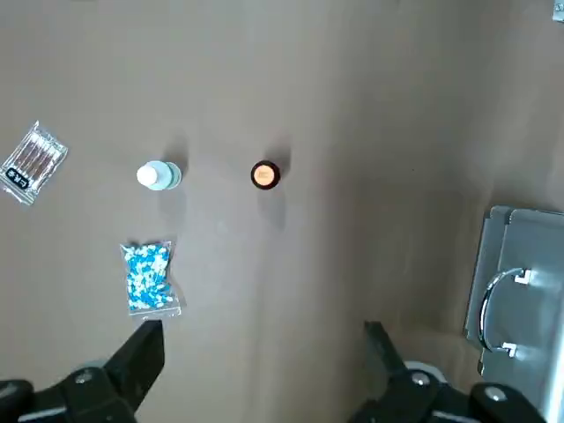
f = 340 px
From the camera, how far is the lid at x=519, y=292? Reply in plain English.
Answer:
In camera coordinates, the lid at x=519, y=292 has a depth of 42.8 centimetres.
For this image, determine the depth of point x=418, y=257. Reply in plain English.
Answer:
Along the camera's viewing axis, point x=418, y=257 is 60.6 centimetres out.
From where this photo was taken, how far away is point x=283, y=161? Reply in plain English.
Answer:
The distance between the camera and point x=283, y=161 comes out to 58.5 centimetres.
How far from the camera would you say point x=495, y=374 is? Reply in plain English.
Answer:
Along the camera's viewing axis, point x=495, y=374 is 45.9 centimetres out.
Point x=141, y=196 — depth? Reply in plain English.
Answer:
From the lens, point x=141, y=196 is about 59.0 centimetres away.
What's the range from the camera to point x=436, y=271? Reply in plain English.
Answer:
Measured from the camera, point x=436, y=271 is 60.9 centimetres away.
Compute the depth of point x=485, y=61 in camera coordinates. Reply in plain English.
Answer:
The range from the camera to point x=485, y=61 is 57.0 centimetres.
